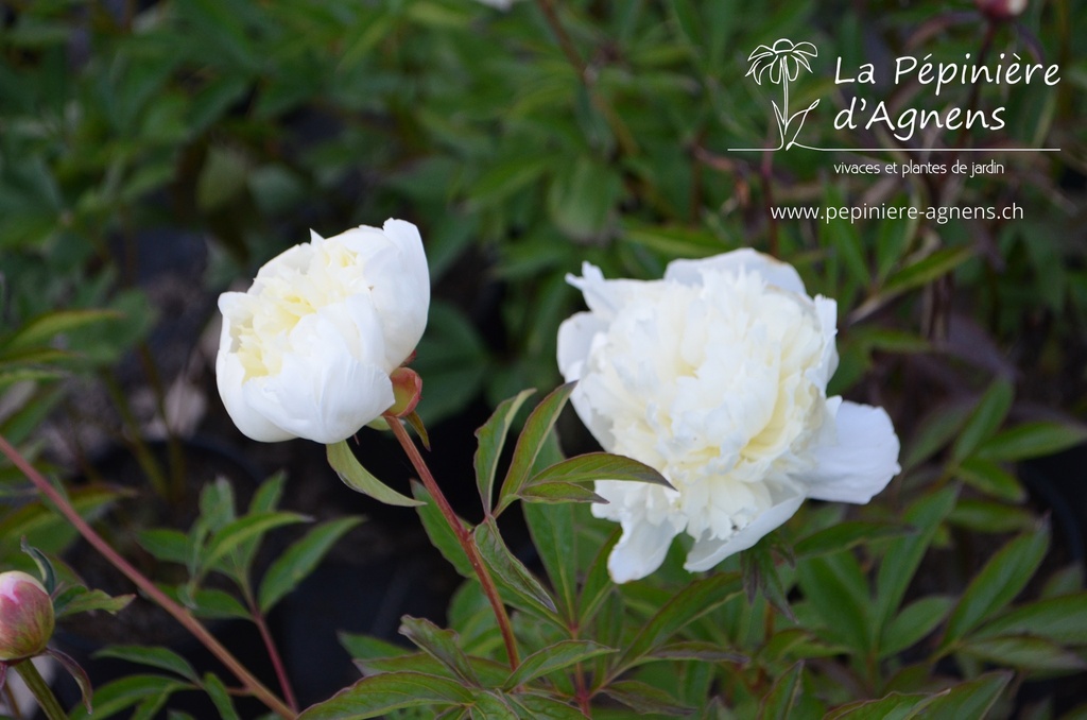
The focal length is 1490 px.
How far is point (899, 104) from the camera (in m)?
0.810
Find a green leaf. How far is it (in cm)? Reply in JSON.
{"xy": [599, 469], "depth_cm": 55.2}
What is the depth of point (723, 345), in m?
0.589
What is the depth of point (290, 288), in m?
0.551
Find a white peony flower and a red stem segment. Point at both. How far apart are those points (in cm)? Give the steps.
White peony flower: pixel (715, 406), depth ≈ 58.3 cm
Red stem segment: pixel (460, 538), depth ≈ 55.4 cm
Difference in the image plane ≈ 10.9 cm
Depth difference = 58.3 - 55.4 = 2.9 cm
Total distance = sqrt(difference in the image plane^2 + depth difference^2) = sqrt(10.9^2 + 2.9^2) = 11.3 cm
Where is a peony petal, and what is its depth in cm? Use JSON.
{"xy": [735, 266], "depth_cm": 64.8}
